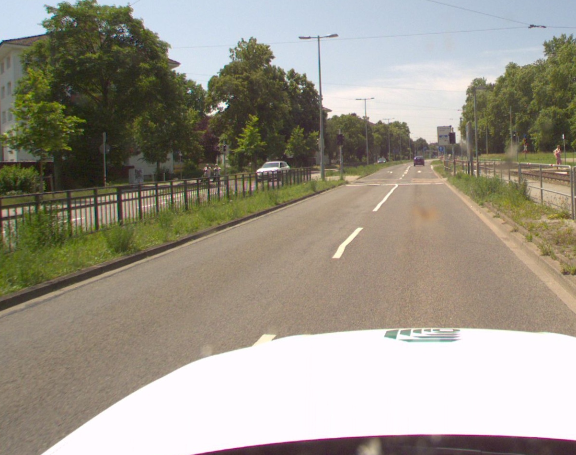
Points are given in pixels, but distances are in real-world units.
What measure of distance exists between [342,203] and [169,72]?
27.5m

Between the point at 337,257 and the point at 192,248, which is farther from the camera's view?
the point at 192,248

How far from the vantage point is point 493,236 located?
788 cm

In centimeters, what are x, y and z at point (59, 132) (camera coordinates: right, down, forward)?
(-1020, -459, 2499)

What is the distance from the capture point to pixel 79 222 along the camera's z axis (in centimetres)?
967

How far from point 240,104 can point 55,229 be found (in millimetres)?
50346

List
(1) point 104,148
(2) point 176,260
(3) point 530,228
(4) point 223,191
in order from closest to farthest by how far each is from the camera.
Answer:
(3) point 530,228, (2) point 176,260, (4) point 223,191, (1) point 104,148

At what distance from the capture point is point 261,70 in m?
63.8

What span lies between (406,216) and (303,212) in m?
3.30

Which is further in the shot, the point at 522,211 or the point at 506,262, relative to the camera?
the point at 522,211

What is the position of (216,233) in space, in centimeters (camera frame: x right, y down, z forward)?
(-130, 8, 1026)

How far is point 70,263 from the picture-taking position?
24.4 feet

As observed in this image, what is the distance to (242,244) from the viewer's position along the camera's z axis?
8.78 metres

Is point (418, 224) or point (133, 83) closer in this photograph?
point (418, 224)

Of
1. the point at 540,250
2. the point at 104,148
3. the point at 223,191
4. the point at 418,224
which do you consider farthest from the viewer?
the point at 104,148

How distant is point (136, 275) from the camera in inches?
280

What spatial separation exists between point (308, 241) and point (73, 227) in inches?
157

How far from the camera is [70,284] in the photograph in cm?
682

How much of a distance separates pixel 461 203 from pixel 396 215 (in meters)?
3.28

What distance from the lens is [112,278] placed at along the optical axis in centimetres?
707

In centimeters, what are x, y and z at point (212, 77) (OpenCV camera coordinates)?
(-835, -1707, 5612)

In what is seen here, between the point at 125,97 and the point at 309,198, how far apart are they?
24.0 metres

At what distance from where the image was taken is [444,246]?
734cm
